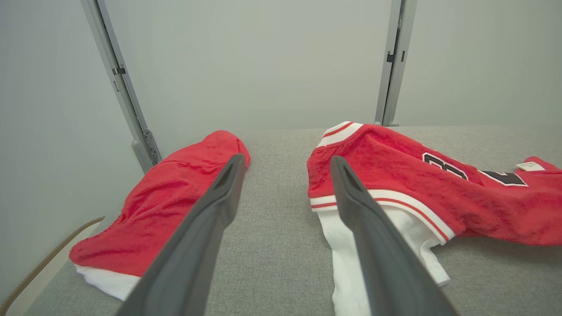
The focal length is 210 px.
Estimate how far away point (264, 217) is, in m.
0.277
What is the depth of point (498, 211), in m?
0.208
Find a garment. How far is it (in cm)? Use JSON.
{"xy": [112, 257], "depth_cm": 22.4}
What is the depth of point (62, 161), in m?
0.535
